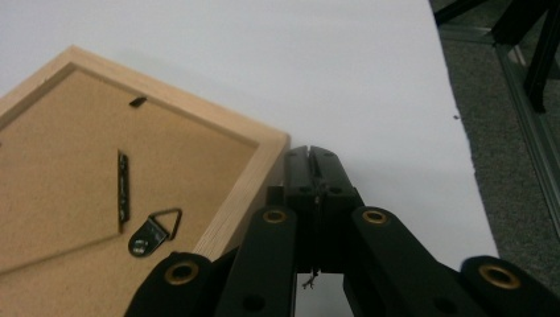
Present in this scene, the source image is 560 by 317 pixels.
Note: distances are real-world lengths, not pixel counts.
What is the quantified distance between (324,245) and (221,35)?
16.3cm

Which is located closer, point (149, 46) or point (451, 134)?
point (451, 134)

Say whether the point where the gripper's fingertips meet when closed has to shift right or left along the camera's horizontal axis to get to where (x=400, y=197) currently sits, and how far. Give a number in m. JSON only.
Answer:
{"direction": "right", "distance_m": 0.049}

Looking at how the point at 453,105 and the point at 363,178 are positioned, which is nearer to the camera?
the point at 363,178

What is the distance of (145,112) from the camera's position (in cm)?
15.9

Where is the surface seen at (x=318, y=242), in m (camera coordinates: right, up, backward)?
(0.011, -0.023, -0.078)

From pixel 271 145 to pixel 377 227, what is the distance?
87mm

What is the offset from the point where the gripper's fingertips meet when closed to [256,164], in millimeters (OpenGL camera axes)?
(-20, 3, -29)

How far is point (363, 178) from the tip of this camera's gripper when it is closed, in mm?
44

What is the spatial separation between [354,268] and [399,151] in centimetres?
9.5

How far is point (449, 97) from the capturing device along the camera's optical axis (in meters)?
0.168

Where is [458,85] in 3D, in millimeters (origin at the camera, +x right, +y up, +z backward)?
(579, 235, -920)

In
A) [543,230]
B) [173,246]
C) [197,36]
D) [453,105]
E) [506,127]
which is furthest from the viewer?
[506,127]

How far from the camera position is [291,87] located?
16.9 centimetres

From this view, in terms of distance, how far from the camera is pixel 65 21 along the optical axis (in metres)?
0.196

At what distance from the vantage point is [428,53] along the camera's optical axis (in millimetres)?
186

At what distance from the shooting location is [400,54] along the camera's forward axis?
0.185m

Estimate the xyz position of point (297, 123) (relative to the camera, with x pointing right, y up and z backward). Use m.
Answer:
(0.010, 0.019, -0.157)

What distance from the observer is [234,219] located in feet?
0.419

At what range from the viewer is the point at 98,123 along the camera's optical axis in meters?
0.155

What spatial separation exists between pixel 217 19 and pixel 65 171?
5.28 inches

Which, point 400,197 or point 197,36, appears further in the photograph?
point 197,36

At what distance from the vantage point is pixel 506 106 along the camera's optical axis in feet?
2.884

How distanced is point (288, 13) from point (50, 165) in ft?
0.565

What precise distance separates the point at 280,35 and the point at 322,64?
38mm

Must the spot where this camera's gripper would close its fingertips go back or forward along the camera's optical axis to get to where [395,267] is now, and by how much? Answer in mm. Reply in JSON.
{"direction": "back", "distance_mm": 58}

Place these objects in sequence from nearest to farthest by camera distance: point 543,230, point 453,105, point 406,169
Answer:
point 406,169 → point 453,105 → point 543,230
